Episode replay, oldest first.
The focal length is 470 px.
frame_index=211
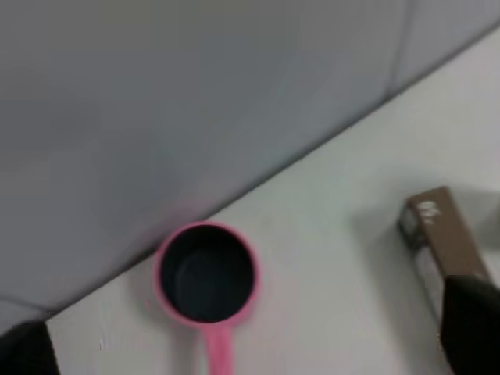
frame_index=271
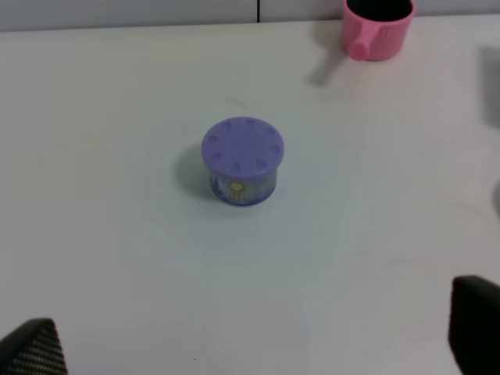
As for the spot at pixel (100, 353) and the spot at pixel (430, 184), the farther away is the spot at pixel (430, 184).
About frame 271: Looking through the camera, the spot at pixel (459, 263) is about 38 centimeters away.
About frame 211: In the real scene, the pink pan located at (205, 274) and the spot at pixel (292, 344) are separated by 10 centimeters, point to point.
